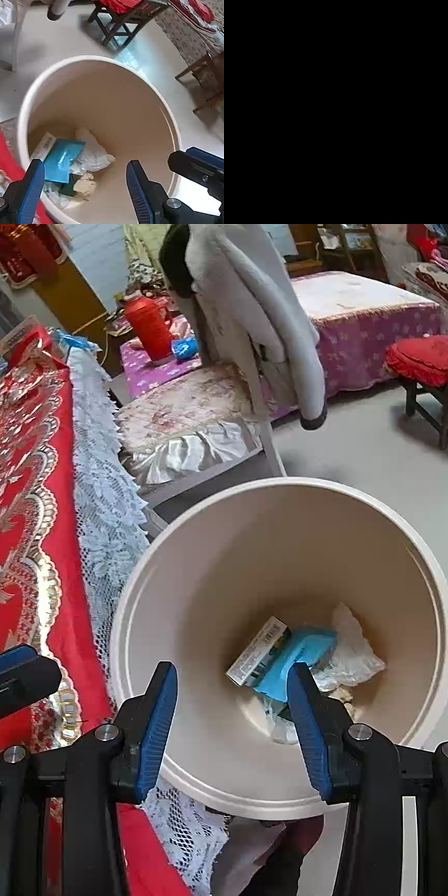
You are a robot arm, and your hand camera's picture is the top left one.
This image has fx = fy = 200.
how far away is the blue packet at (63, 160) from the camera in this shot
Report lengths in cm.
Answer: 43.0 centimeters.
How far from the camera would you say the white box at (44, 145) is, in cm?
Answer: 42.8 centimeters.
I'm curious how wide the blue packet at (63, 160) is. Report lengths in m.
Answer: 0.059 meters.
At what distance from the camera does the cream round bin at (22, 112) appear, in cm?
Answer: 22.0 centimeters.
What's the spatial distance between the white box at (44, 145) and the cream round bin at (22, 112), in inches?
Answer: 8.6 inches.
